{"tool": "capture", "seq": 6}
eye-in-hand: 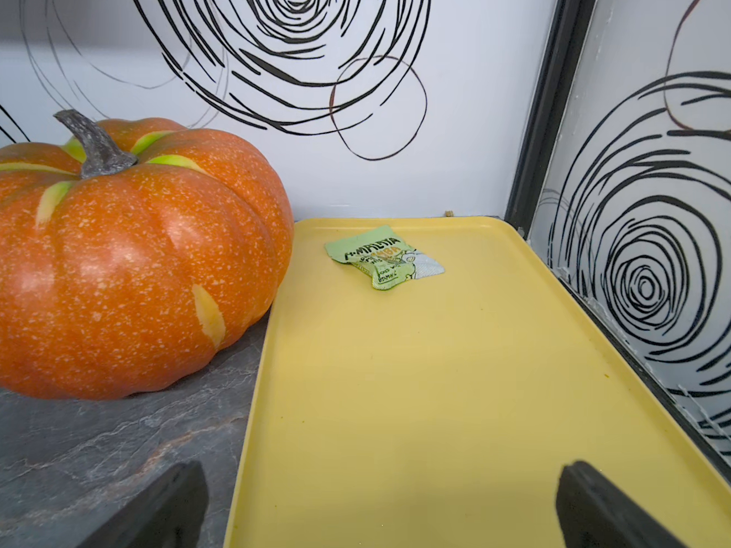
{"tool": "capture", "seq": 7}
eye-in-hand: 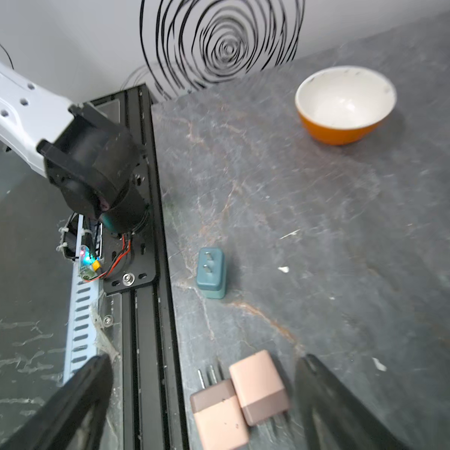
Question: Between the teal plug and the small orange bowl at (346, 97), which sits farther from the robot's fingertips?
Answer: small orange bowl

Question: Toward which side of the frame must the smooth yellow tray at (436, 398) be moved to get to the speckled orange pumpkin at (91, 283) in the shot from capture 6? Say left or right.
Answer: left

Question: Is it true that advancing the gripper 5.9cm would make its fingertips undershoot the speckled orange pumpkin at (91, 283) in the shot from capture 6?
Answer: yes

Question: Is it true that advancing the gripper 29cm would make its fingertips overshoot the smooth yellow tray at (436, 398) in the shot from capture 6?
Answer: yes

